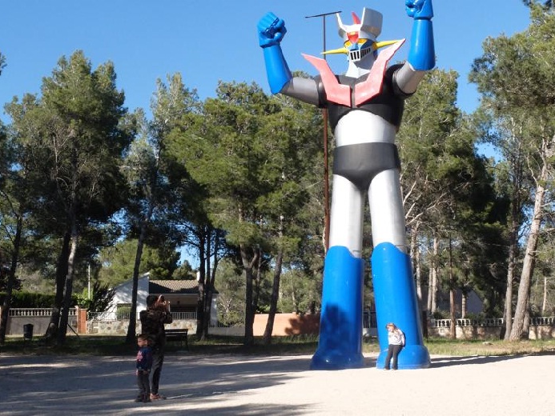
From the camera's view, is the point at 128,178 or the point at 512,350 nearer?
the point at 512,350

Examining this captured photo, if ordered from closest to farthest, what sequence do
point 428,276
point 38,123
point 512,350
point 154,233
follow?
point 512,350, point 38,123, point 154,233, point 428,276

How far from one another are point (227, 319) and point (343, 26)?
46854 millimetres

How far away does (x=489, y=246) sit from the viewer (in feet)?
110

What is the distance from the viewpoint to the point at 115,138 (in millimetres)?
26664

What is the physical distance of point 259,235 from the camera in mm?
25176

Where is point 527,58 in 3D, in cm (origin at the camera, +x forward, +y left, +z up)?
(1672, -578, 347)

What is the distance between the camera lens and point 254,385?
12.1m

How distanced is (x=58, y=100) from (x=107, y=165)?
2816 millimetres

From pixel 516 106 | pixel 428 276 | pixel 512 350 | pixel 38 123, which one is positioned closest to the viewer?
pixel 516 106

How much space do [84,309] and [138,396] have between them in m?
38.6

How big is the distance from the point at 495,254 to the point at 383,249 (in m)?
21.3

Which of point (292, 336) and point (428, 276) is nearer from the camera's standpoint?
point (292, 336)

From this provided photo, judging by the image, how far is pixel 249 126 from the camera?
86.0ft

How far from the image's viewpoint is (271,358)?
19.8 metres

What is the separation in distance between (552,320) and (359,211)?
2435 cm

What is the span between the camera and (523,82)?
16.3 m

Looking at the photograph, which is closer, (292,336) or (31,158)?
(31,158)

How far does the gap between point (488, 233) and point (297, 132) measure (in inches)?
453

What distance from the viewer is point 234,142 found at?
25476mm

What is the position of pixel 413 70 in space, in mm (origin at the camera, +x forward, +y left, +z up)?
(13605, -2553, 2576)

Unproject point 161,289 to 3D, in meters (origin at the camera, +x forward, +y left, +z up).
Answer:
(51.31, 8.15, -5.71)

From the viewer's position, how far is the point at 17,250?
28.7 metres
